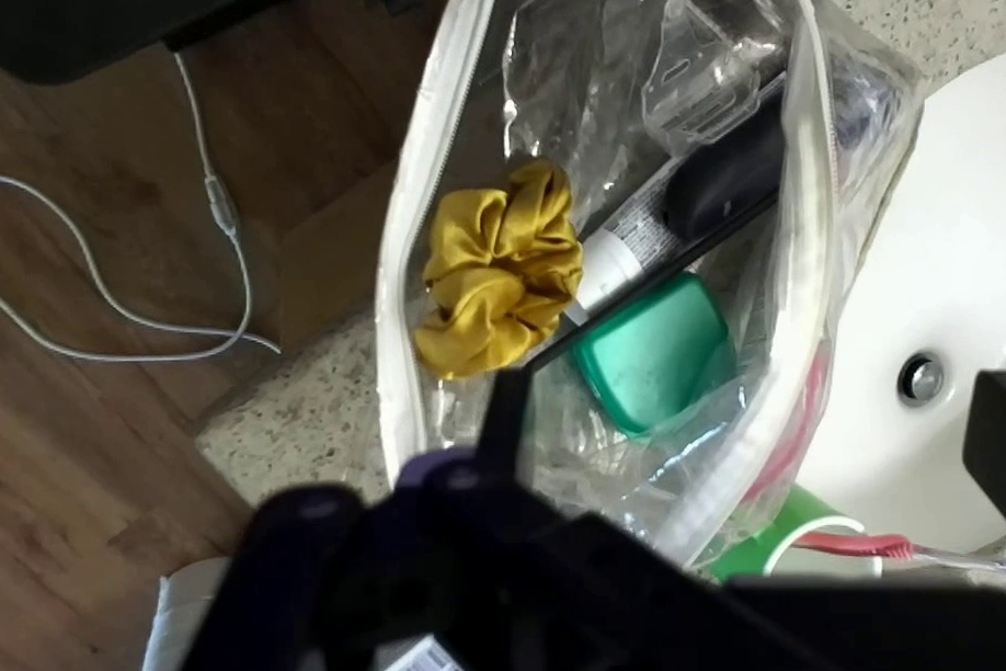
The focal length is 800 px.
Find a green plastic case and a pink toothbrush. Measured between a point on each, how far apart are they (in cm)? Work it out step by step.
Green plastic case: at (656, 350), depth ~ 42.1 cm
Pink toothbrush: at (854, 543), depth ~ 42.2 cm
Gap in the image plane ~ 14.5 cm
Depth gap = 42.2 - 42.1 = 0.1 cm
Distance = sqrt(gap in the image plane**2 + depth gap**2) = sqrt(14.5**2 + 0.1**2) = 14.5 cm
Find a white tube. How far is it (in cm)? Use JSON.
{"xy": [610, 271], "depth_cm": 39.6}
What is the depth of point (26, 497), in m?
1.096
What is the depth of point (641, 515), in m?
0.331
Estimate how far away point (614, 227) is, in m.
0.403
